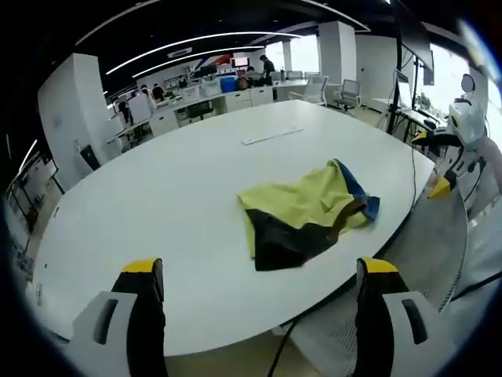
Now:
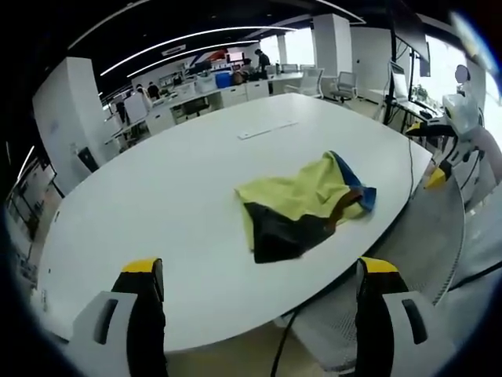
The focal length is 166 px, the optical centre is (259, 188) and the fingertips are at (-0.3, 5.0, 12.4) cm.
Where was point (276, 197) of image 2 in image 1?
[279, 204]
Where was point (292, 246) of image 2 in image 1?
[295, 254]
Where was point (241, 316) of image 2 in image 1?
[240, 323]
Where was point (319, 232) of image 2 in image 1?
[322, 241]
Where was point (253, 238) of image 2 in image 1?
[255, 245]
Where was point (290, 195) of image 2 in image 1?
[294, 203]
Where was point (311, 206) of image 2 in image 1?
[314, 214]
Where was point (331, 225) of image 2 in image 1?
[334, 234]
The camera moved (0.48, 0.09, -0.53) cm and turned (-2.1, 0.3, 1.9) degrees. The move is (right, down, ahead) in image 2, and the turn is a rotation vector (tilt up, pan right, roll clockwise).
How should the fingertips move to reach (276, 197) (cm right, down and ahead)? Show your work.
Same point in image 1: (279, 204)
Lens distortion: small
With the camera's turn undone = (279, 204) rotated by (2.1, -0.3, -1.9) degrees = (278, 197)
Parallax in x = 278 − 276 = 2 px, too small to triangulate
Depth ≈ 36.4 cm
Right of the camera = (x − centre x) × depth / focal length = (276 − 259) × 36.4 / 166 = 3.7 cm
Down from the camera = (y − centre y) × depth / focal length = (197 − 188) × 36.4 / 166 = 2.0 cm
From the fingertips = (right, down, depth) − fingertips = (3.7, 2.0, 36.4) − (-0.3, 5.0, 12.4) = (4.0, -3.0, 24.0) cm
Between the fingers? no
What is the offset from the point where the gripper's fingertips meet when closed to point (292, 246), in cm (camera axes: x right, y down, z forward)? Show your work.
Same point in image 1: (295, 254)
Lens distortion: small
With the camera's turn undone = (295, 254) rotated by (2.1, -0.3, -1.9) degrees = (296, 246)
Parallax in x = 296 − 292 = 4 px, too small to triangulate
Depth ≈ 28.0 cm
Right of the camera ≈ 5.8 cm
Down from the camera ≈ 10.3 cm
From the fingertips = (right, down, depth) − fingertips = (5.8, 10.3, 28.0) − (-0.3, 5.0, 12.4) = (6.1, 5.3, 15.6) cm
Between the fingers? no
